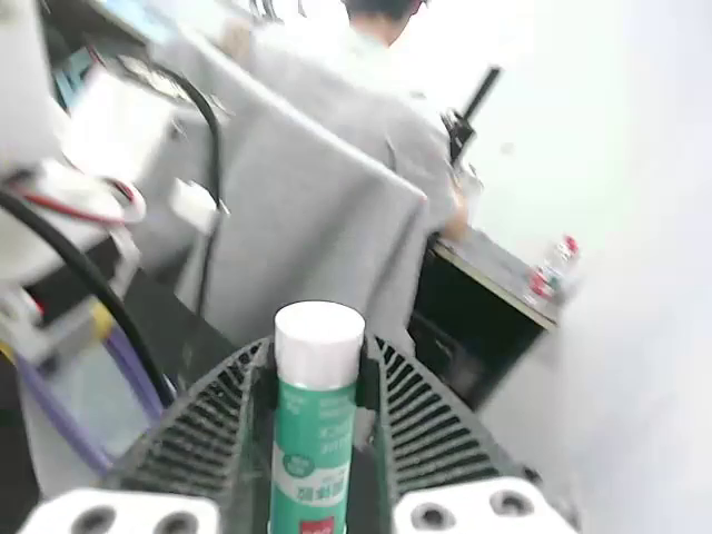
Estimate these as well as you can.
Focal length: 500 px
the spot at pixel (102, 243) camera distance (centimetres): 17.5
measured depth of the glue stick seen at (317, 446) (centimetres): 12.7
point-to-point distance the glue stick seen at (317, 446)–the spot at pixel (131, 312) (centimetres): 44.4
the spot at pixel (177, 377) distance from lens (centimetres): 47.0
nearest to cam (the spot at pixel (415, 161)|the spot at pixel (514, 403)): spot at pixel (415, 161)
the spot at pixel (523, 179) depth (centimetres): 223.9
